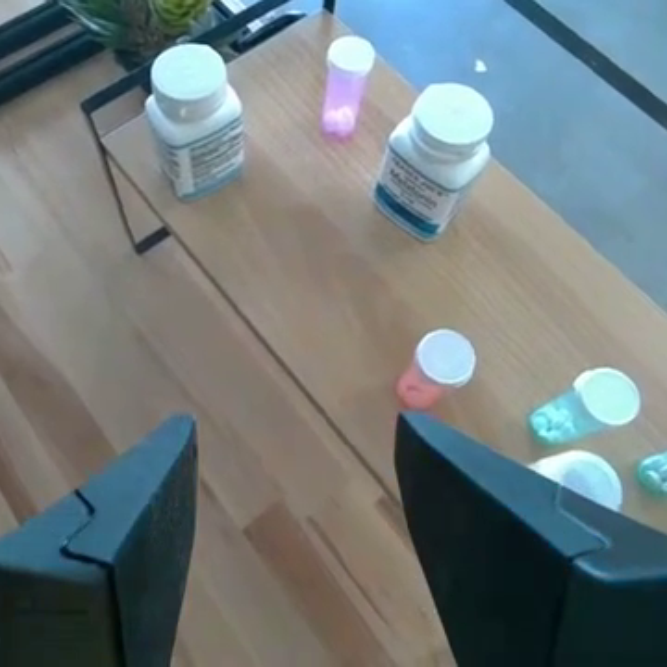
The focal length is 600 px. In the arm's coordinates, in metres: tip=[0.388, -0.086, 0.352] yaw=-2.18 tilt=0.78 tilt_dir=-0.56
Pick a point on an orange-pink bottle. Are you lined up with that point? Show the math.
Orange-pink bottle: at (438, 371)
Where the gripper would land, going straight down: (284, 562)
Error right in the picture ≈ 0.069 m
Error up in the picture ≈ 0.070 m
Picture right, in the arm's axes = (cos(yaw), sin(yaw)) = (cos(-2.18), sin(-2.18)) = (-0.572, -0.820)
Picture up, in the arm's axes = (-sin(yaw), cos(yaw)) = (0.820, -0.572)
Move = error right × picture right + error up × picture up = 0.069 × (-0.572, -0.820) + 0.070 × (0.820, -0.572) = (0.018, -0.097) m
New position = tip + move = (0.388, -0.086) + (0.018, -0.097) = (0.406, -0.183) m
Distance to move = √(0.018² + (-0.097)²) = 0.099 m
Lined up (within 0.02 m)? 0.099 ≥ 0.02, so no
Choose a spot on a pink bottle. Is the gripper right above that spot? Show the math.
Pink bottle: at (349, 84)
Where the gripper would land, going straight down: (284, 562)
Error right in the picture ≈ 0.041 m
Error up in the picture ≈ 0.252 m
Picture right, in the arm's axes = (cos(yaw), sin(yaw)) = (cos(-2.18), sin(-2.18)) = (-0.572, -0.820)
Picture up, in the arm's axes = (-sin(yaw), cos(yaw)) = (0.820, -0.572)
Move = error right × picture right + error up × picture up = 0.041 × (-0.572, -0.820) + 0.252 × (0.820, -0.572) = (0.183, -0.178) m
New position = tip + move = (0.388, -0.086) + (0.183, -0.178) = (0.571, -0.264) m
Distance to move = √(0.183² + (-0.178)²) = 0.255 m
Lined up (within 0.02 m)? 0.255 ≥ 0.02, so no
